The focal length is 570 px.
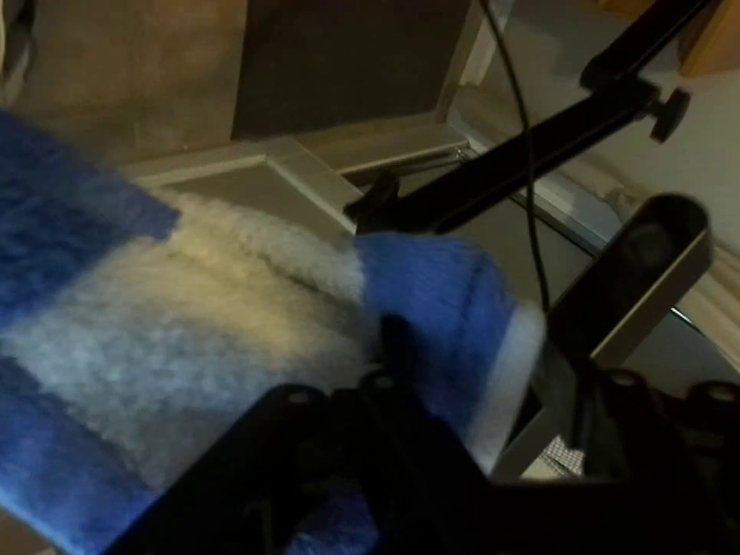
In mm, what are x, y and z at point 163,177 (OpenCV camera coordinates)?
(-546, -263, 1499)

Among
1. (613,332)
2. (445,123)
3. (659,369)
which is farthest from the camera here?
(445,123)

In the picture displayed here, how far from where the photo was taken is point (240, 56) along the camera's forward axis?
1.509 metres

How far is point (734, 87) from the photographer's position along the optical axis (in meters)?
1.543

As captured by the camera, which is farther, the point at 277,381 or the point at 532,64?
the point at 532,64

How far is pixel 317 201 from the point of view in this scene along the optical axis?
5.259ft

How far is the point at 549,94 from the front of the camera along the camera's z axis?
6.326ft

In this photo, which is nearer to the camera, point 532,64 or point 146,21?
point 146,21

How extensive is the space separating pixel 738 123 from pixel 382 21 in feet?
3.476

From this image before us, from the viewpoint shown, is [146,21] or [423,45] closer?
[146,21]

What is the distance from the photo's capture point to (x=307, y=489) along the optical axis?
0.117 metres

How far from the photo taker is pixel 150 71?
54.36 inches

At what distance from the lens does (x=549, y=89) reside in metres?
1.923

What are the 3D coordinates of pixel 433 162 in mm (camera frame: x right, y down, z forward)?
(235, -426, 2092)

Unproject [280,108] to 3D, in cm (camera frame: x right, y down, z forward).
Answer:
(-27.0, -50.8, 170.4)

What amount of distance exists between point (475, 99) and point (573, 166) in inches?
18.52

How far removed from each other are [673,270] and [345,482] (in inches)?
6.63

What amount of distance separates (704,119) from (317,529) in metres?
1.849

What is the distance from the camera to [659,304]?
22.6cm

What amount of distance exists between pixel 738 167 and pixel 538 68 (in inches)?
27.72

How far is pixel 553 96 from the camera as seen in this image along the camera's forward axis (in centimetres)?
192.1

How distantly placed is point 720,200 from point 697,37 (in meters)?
0.625

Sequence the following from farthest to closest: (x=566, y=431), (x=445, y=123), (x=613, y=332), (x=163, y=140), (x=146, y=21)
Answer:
(x=445, y=123) > (x=163, y=140) > (x=146, y=21) > (x=613, y=332) > (x=566, y=431)
